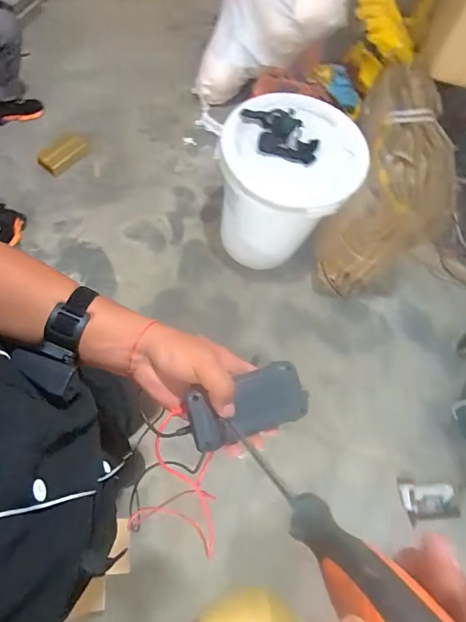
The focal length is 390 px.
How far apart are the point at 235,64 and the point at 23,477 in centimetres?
187.6

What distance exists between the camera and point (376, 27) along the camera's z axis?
1446 millimetres

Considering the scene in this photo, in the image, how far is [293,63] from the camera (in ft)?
5.40

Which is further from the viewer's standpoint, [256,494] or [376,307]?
[376,307]

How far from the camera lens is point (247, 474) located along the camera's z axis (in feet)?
4.60

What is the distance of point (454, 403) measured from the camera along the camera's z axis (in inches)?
57.07

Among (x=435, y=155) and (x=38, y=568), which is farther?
(x=435, y=155)

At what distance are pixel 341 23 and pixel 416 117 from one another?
54.0cm

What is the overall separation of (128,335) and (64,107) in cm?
204.7

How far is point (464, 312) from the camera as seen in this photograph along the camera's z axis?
1663 mm

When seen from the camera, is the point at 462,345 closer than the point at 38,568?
No

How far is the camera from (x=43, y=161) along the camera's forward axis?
1.63m

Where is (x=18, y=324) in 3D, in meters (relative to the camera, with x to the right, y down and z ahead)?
(-0.209, 0.013, 0.356)

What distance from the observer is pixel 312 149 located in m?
1.19

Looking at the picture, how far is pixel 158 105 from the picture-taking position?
1.84 meters

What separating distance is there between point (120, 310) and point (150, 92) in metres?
1.82

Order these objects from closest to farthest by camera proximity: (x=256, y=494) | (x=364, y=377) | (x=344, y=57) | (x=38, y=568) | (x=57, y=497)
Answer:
(x=38, y=568), (x=57, y=497), (x=256, y=494), (x=364, y=377), (x=344, y=57)

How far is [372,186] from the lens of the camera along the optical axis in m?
1.24

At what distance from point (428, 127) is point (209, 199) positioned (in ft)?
2.73

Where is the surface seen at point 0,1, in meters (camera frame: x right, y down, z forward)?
(-1.099, -1.462, 1.681)

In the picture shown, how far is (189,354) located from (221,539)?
3.779ft

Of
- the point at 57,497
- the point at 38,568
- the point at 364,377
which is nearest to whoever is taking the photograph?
the point at 38,568

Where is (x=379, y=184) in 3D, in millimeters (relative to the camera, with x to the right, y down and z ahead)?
(431, -380, 1215)
